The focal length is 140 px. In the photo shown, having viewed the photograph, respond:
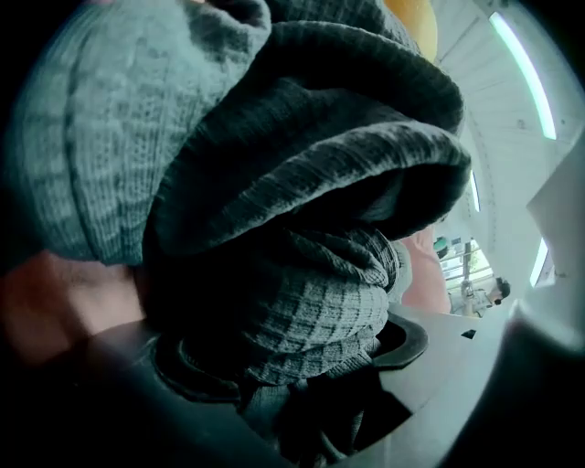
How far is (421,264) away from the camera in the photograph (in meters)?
0.240

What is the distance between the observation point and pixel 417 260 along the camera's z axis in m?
0.244

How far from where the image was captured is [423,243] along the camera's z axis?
0.252 m
